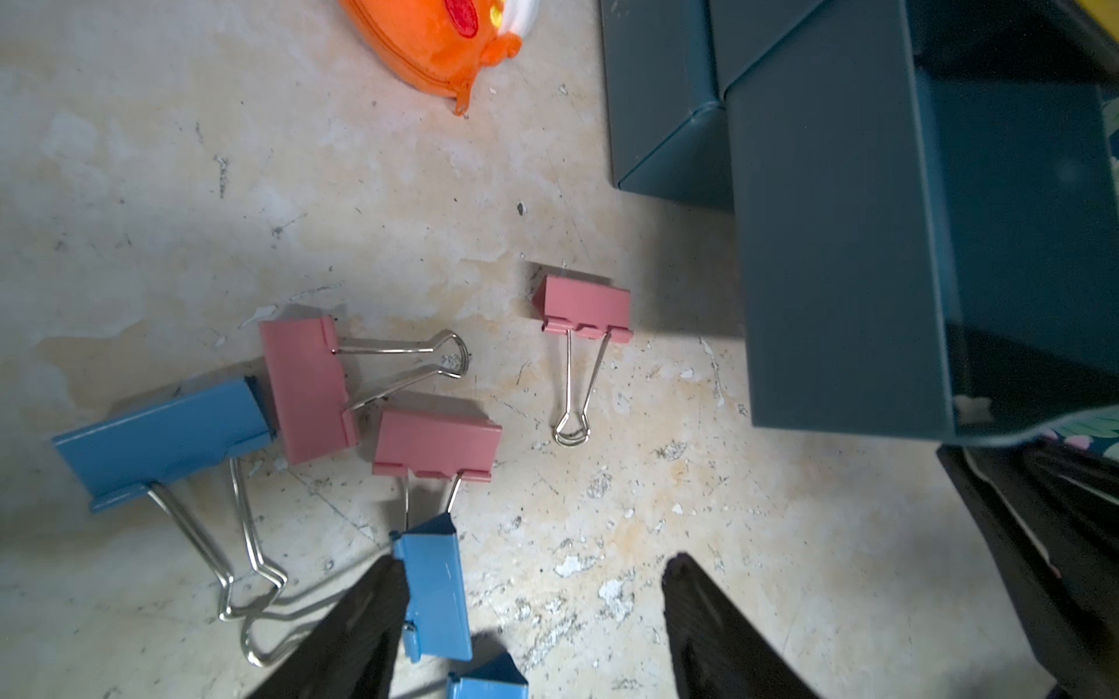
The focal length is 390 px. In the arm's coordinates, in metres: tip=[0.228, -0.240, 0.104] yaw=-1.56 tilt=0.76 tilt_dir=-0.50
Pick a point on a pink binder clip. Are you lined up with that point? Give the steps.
Pink binder clip: pixel (316, 409)
Where the gripper would land, going straight down: (456, 504)
Offset right in the picture ≈ -0.058 m
Offset up in the picture ≈ 0.040 m
Picture right, in the arm's axes = (cos(yaw), sin(yaw)) = (cos(-1.56), sin(-1.56)) = (0.011, -1.000)
Picture up, in the arm's axes = (-sin(yaw), cos(yaw)) = (1.000, 0.011)
Move = offset right · picture right + offset up · picture up = -0.058 · (0.011, -1.000) + 0.040 · (1.000, 0.011) = (0.039, 0.058) m
Goal = tip + move = (0.228, -0.240) + (0.039, 0.058) = (0.267, -0.182) m
Distance to move = √(0.039² + 0.058²) = 0.070 m
Lined up (within 0.02 m)? 0.070 ≥ 0.02, so no
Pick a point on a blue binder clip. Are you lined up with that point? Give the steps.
Blue binder clip: pixel (495, 678)
Where the gripper would land, going straight down: (456, 504)
Offset right in the picture ≈ 0.016 m
Offset up in the picture ≈ -0.063 m
Picture right, in the arm's axes = (cos(yaw), sin(yaw)) = (cos(-1.56), sin(-1.56)) = (0.011, -1.000)
Picture up, in the arm's axes = (-sin(yaw), cos(yaw)) = (1.000, 0.011)
Move = offset right · picture right + offset up · picture up = 0.016 · (0.011, -1.000) + (-0.063) · (1.000, 0.011) = (-0.063, -0.017) m
Goal = tip + move = (0.228, -0.240) + (-0.063, -0.017) = (0.165, -0.257) m
Distance to move = √((-0.063)² + (-0.017)²) = 0.065 m
Lined up (within 0.02 m)? 0.065 ≥ 0.02, so no
